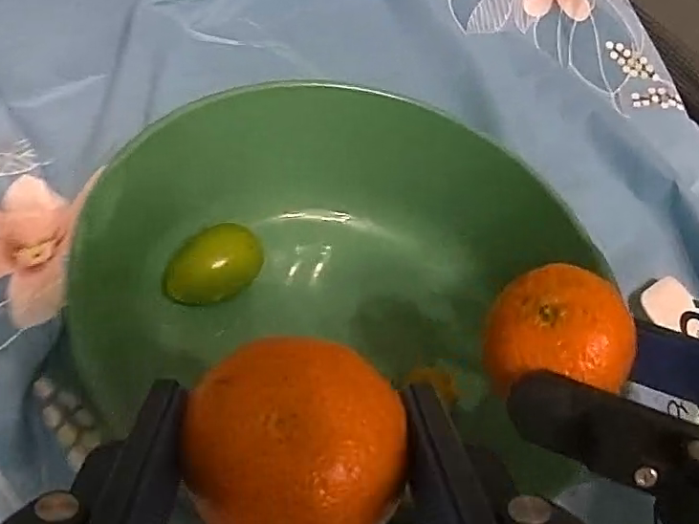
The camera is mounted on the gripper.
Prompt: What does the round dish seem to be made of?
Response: Shiny plastic, it seems

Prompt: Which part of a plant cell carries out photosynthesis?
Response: The chloroplast

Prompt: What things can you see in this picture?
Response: There are two orange citrus fruits, a small green oval fruit, a green bowl, a blue floral cloth and some black gripper parts.

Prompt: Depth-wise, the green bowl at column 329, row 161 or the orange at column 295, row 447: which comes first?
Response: That's the orange.

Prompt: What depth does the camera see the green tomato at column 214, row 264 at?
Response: That's 25cm.

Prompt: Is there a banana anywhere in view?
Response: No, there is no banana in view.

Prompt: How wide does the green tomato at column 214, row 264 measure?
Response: Something like 5cm.

